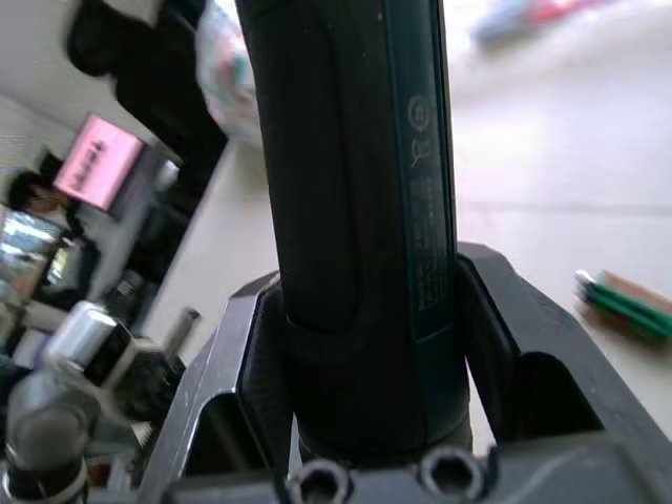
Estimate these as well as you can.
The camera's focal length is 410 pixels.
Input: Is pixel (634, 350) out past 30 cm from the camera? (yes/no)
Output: No
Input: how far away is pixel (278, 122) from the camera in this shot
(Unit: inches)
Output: 2.8 in
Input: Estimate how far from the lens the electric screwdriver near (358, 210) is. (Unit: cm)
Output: 6.7 cm
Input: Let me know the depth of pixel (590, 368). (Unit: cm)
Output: 5.7 cm
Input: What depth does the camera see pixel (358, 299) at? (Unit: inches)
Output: 2.8 in
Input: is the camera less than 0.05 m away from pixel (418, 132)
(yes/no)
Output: No
